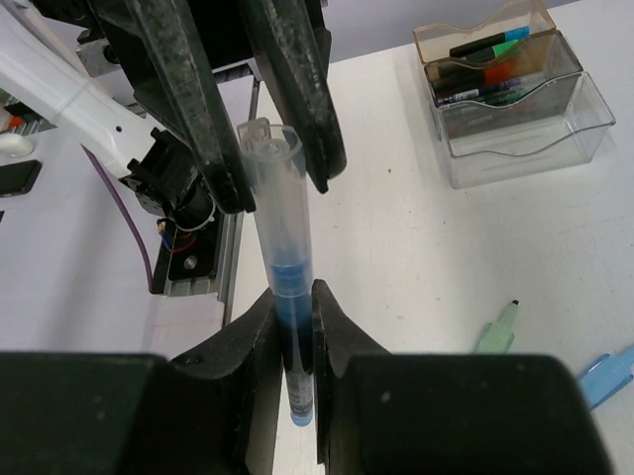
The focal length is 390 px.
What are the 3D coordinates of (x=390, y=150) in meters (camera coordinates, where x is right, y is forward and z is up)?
(0.100, 0.527, 0.126)

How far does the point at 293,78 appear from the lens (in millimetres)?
70

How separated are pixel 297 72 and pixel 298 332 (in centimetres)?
6.6

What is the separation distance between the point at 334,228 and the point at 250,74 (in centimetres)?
38.3

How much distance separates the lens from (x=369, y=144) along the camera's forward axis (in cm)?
54.3

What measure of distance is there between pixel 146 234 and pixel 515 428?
628mm

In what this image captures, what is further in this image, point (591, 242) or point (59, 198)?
point (59, 198)

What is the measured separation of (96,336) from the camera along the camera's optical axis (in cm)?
52.7

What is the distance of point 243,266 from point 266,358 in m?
0.43

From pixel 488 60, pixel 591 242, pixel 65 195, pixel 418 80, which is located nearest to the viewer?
pixel 591 242

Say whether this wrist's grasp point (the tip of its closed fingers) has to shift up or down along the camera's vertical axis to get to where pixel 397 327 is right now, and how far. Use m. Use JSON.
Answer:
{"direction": "down", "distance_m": 0.072}

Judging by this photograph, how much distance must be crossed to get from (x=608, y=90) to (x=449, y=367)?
1.947 ft

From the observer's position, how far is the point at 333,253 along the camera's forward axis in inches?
18.79

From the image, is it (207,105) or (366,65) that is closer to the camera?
(207,105)

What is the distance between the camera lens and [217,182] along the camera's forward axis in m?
0.07

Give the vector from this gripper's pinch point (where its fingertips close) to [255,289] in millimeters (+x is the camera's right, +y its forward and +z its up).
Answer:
(-71, 335, -41)

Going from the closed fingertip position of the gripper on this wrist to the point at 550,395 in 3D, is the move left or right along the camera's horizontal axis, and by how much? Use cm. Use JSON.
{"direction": "right", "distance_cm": 2.6}

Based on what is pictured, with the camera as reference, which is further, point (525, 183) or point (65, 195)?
point (65, 195)

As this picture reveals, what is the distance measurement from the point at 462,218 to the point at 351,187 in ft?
0.48

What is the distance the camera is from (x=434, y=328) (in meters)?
0.40

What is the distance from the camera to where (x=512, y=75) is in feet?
1.68

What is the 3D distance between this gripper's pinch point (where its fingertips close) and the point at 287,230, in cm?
7.9

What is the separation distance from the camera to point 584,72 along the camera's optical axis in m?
0.41

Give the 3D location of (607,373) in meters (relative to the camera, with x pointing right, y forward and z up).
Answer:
(0.248, 0.328, -0.111)

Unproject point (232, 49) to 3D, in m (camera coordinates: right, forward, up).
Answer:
(-0.028, 0.126, 0.063)

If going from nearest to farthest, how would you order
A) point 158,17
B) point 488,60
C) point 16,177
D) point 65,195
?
point 158,17, point 488,60, point 65,195, point 16,177

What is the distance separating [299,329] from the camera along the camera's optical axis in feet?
0.34
